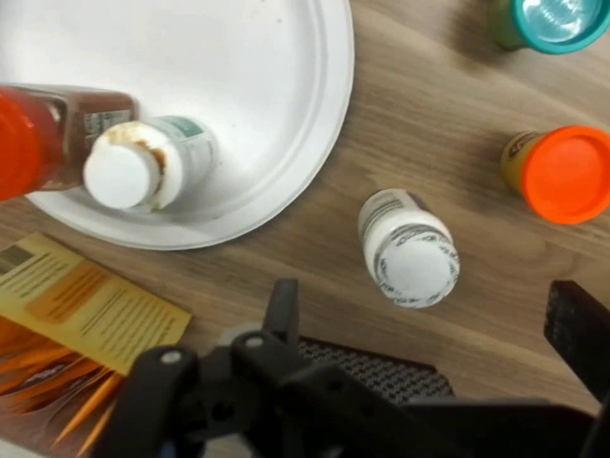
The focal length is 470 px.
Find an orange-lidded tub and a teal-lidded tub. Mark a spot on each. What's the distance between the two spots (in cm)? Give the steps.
Orange-lidded tub: at (563, 175), depth ≈ 24.2 cm
Teal-lidded tub: at (556, 26), depth ≈ 22.3 cm
Gap across the image ≈ 7.0 cm
Depth gap = 24.2 - 22.3 = 1.9 cm
Total distance = √(gap across the image² + depth gap²) = √(7.0² + 1.9²) = 7.3 cm
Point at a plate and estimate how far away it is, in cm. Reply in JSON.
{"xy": [258, 102], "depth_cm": 27.8}
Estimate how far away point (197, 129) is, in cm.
26.1
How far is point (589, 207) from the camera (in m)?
0.245
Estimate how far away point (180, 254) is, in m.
0.305
